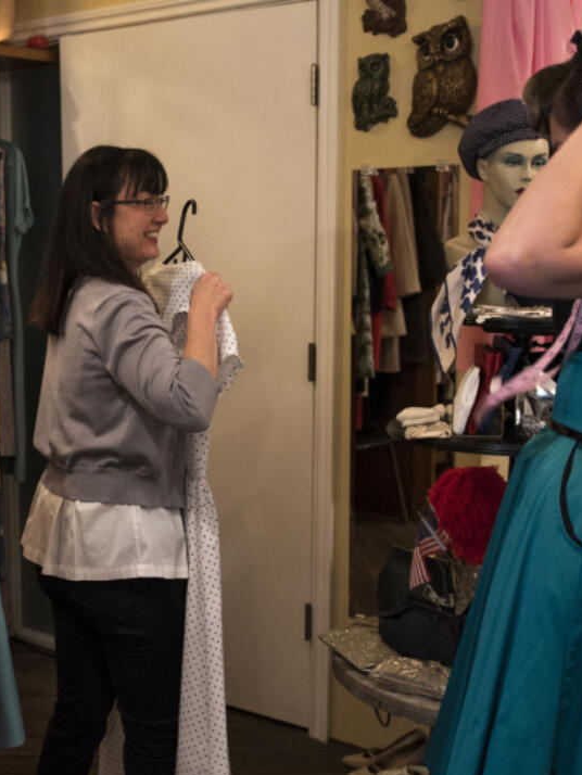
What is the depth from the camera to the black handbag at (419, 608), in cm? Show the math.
Edge pixels: (413, 549), (413, 658)
Actual span parallel to the image plane ≈ 22.3 cm
Span in the image = 658 - 549 = 109 px
Focal length ≈ 1210 px
Distance = focal length · actual span / span in the image = 1210 · 22.3 / 109 = 247.6 cm
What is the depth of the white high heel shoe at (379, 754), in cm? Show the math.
Edge pixels: (346, 767), (427, 735)
Actual span parallel to the image plane ≈ 21.3 cm
Span in the image = √((427 - 346)² + (767 - 735)²) = 87 px
Distance = focal length · actual span / span in the image = 1210 · 21.3 / 87 = 296.2 cm
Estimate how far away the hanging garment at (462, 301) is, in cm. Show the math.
Edge pixels: (494, 223), (438, 368)
Actual span parallel to the image plane ≈ 30.9 cm
Span in the image = √((494 - 438)² + (368 - 223)²) = 155 px
Distance = focal length · actual span / span in the image = 1210 · 30.9 / 155 = 241.2 cm
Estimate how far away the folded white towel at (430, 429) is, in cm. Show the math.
Edge pixels: (403, 433), (451, 429)
Actual span parallel to the image plane ≈ 9.7 cm
Span in the image = √((451 - 403)² + (433 - 429)²) = 48 px
Distance = focal length · actual span / span in the image = 1210 · 9.7 / 48 = 244.5 cm
